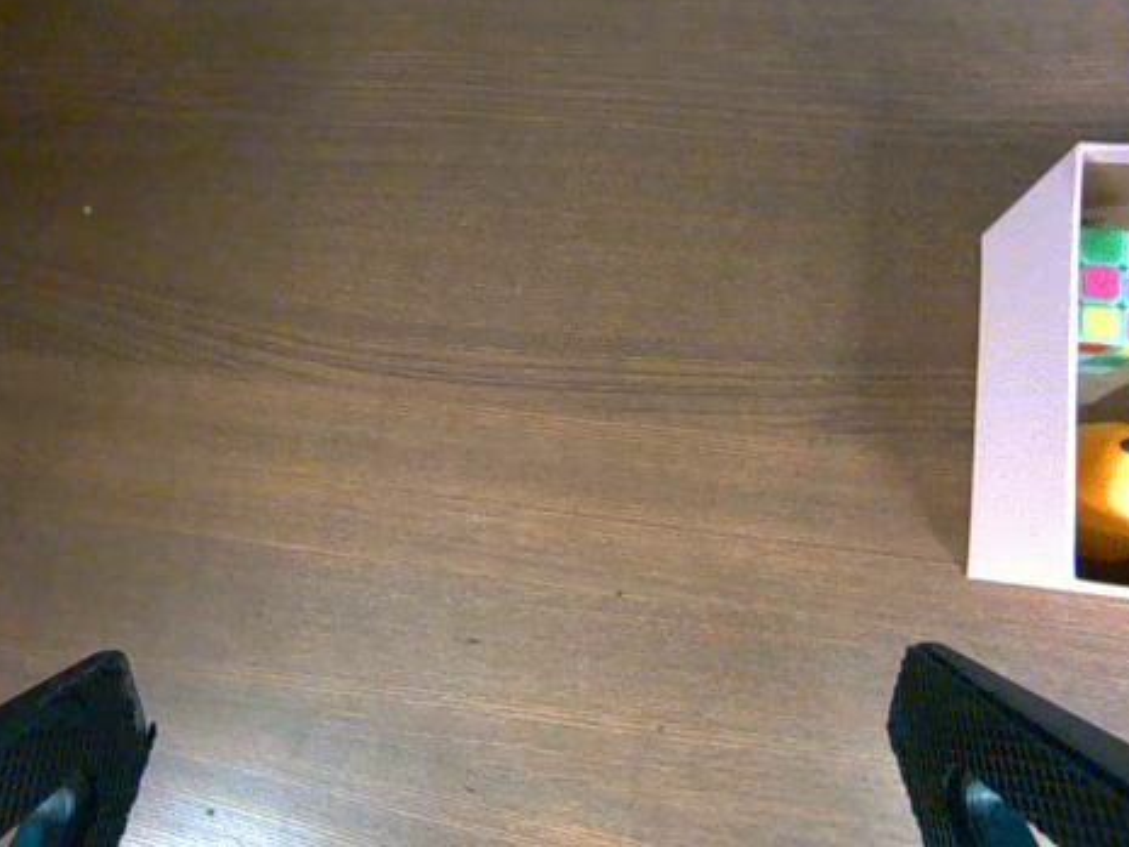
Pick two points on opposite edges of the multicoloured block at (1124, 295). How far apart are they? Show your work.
Actual size ≈ 6.2 cm
Edge pixels: (1124, 231), (1124, 365)
Apparent size = 365 - 231 = 134 px
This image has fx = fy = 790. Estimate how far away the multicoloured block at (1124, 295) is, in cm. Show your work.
Distance = focal length × actual size / apparent size = 790 × 6.2 / 134 = 36.6 cm
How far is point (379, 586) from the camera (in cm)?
45.2
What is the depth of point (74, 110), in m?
0.55
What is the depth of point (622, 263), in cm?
46.3
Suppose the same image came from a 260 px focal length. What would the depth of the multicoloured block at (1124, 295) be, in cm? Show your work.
Distance = focal length × actual size / apparent size = 260 × 6.2 / 134 = 12.0 cm
